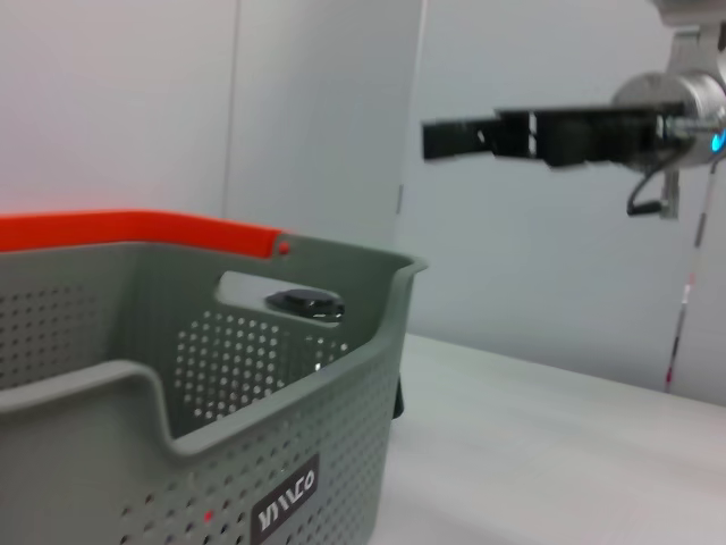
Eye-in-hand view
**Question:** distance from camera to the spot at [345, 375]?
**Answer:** 33.7 centimetres

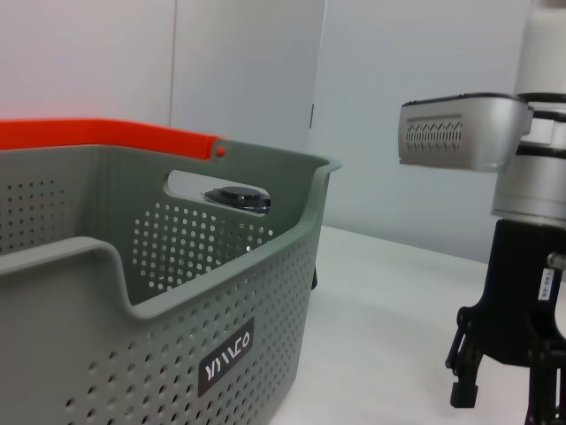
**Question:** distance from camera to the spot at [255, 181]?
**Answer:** 47.5 centimetres

